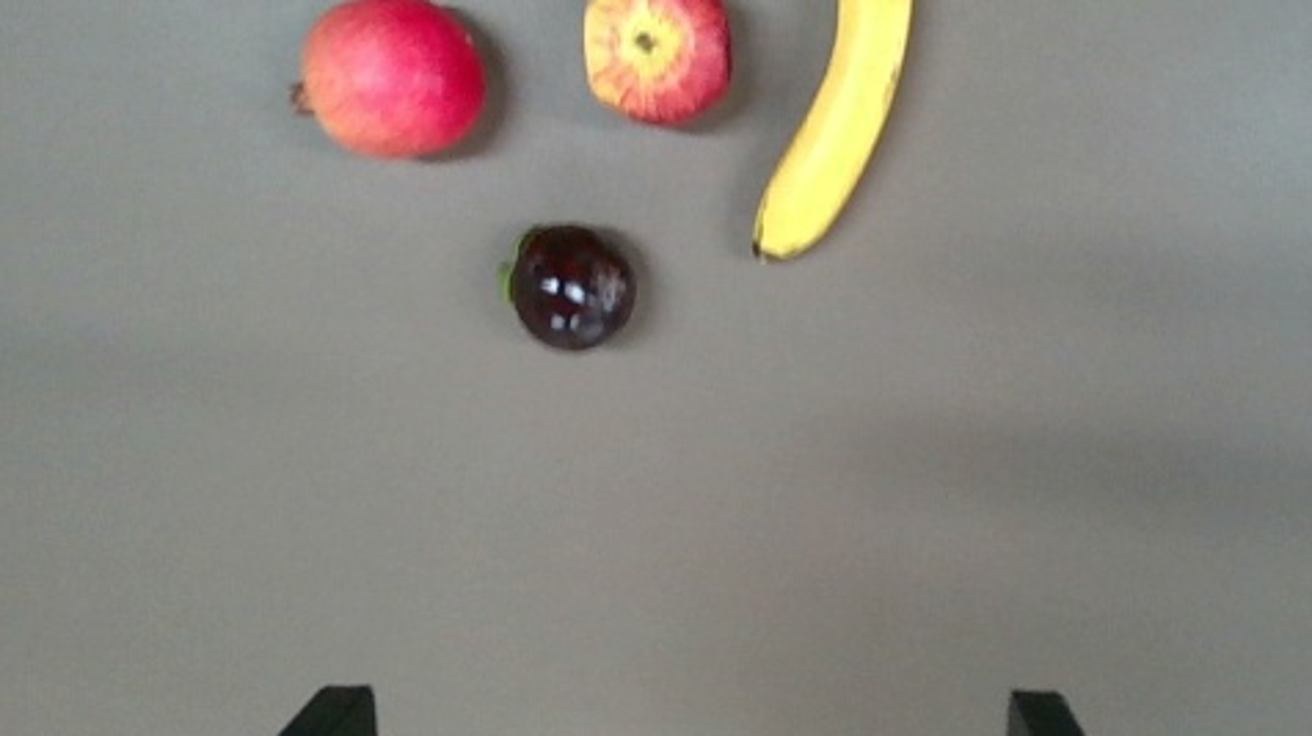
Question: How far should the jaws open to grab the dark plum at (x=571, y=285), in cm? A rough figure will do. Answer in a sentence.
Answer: Measured across, the dark plum at (x=571, y=285) comes to 6 centimeters.

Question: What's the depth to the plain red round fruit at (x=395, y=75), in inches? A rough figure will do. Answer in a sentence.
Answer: The distance between the lens and the plain red round fruit at (x=395, y=75) is 18 inches.

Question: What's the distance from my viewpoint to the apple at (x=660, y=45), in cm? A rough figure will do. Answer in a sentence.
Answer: From the viewpoint of this photo, the apple at (x=660, y=45) is 46 centimeters away.

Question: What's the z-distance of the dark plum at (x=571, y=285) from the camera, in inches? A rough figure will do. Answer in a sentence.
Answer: The camera is separated from the dark plum at (x=571, y=285) by 19 inches.

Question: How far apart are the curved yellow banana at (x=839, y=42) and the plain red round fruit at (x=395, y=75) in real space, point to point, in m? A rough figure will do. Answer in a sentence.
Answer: The curved yellow banana at (x=839, y=42) and the plain red round fruit at (x=395, y=75) are 0.20 meters apart.

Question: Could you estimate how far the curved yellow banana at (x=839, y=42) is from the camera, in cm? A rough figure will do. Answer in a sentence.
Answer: Relative to the camera, the curved yellow banana at (x=839, y=42) sits at a depth of 48 centimeters.

